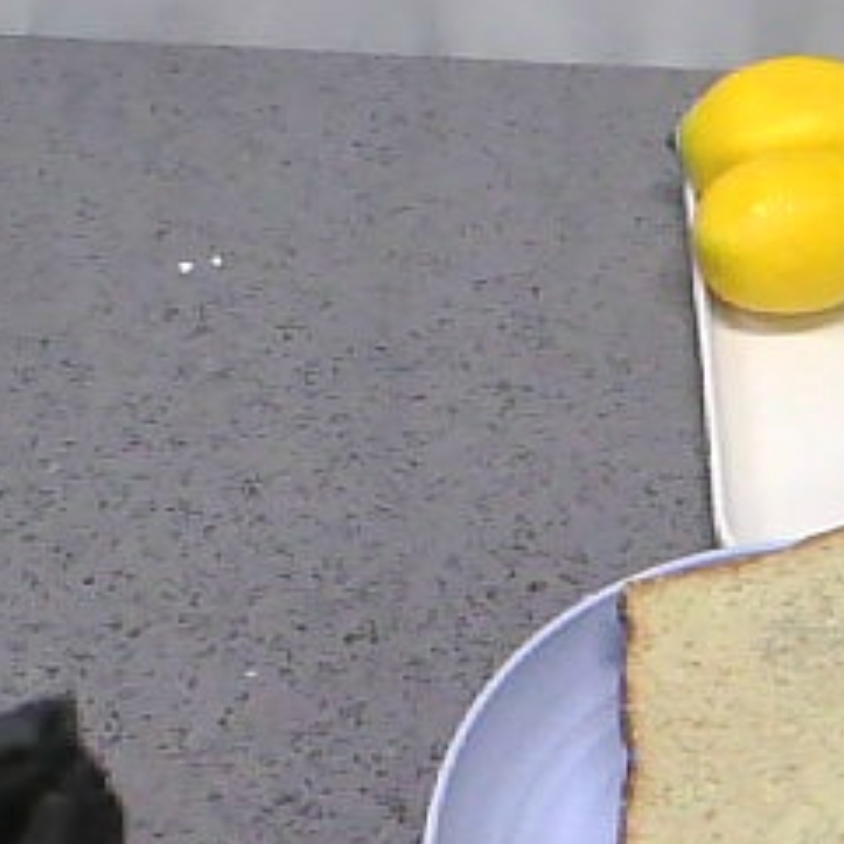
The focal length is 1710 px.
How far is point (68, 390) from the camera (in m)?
0.566
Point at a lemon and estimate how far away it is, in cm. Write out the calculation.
Position in the image: (796, 225)
Edge pixels: (794, 152), (794, 313)
Apparent size = 313 - 152 = 161 px
Real size ~ 5.6 cm
Depth = focal length * real size / apparent size = 1710 * 5.6 / 161 = 59.5 cm
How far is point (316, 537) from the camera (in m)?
0.514
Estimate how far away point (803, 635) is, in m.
0.403
